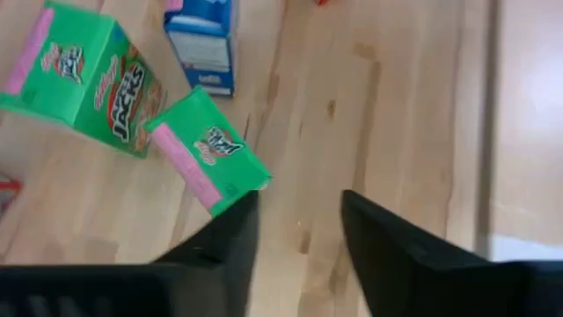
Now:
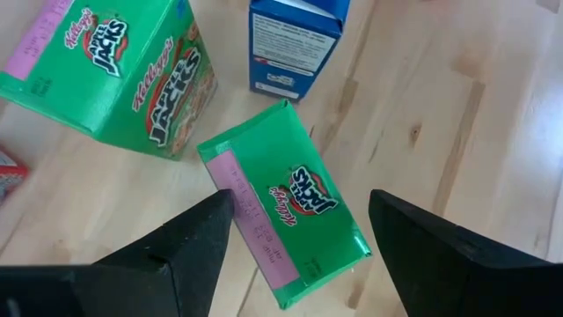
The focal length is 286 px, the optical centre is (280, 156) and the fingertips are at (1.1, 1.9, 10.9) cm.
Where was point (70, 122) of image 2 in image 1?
[52, 117]
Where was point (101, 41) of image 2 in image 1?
[66, 61]
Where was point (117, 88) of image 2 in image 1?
[81, 91]
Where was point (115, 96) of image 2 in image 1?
[80, 97]
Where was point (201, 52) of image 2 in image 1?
[144, 67]
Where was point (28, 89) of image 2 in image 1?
[20, 99]
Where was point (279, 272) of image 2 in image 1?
[208, 196]
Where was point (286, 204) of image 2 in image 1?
[207, 151]
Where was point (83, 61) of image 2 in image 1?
[55, 76]
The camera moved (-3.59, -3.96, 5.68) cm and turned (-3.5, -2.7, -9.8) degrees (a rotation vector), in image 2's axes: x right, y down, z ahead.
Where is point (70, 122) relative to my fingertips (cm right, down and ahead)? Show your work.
Match in image 1: (52, 117)
Lens distortion: small
With the camera's turn undone = (52, 117) rotated by (3.5, 2.7, 9.8) degrees = (81, 64)
Disparity in y = 64 − 122 = -58 px
Pixels from centre = 64 − 156 = -92 px
Depth = (focal length × move down − pixels from centre × move ahead) ÷ disparity = (286 × (-3.96) − (-92) × 5.68) ÷ (-58) = (-1132.56 − (-522.56)) ÷ (-58) = -610 ÷ (-58) = 10.5 cm
Right of the camera = (x − centre x) × depth ÷ focal length = (70 − 280) × 10.5 ÷ 286 = -7.7 cm
Down from the camera = (y − centre y) × depth ÷ focal length = (122 − 156) × 10.5 ÷ 286 = -1.2 cm
Offset = (right, down, depth) − fingertips = (-7.7, -1.2, 10.5) − (1.1, 1.9, 10.9) = (-8.8, -3.1, -0.4) cm
Would closing now pinch that exact spot? no
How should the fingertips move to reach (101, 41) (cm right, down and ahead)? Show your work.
Match in image 1: (66, 61)
Lens distortion: small
With the camera's turn undone = (66, 61) rotated by (3.5, 2.7, 9.8) degrees = (101, 11)
Disparity in y = 11 − 41 = -30 px
Pixels from centre = 11 − 156 = -145 px
Depth = (focal length × move down − pixels from centre × move ahead) ÷ disparity = (286 × (-3.96) − (-145) × 5.68) ÷ (-30) = (-1132.56 − (-823.6)) ÷ (-30) = -308.96 ÷ (-30) = 10.3 cm
Right of the camera = (x − centre x) × depth ÷ focal length = (101 − 280) × 10.3 ÷ 286 = -6.4 cm
Down from the camera = (y − centre y) × depth ÷ focal length = (41 − 156) × 10.3 ÷ 286 = -4.1 cm
Offset = (right, down, depth) − fingertips = (-6.4, -4.1, 10.3) − (1.1, 1.9, 10.9) = (-7.5, -6.0, -0.6) cm
Would closing now pinch that exact spot? no
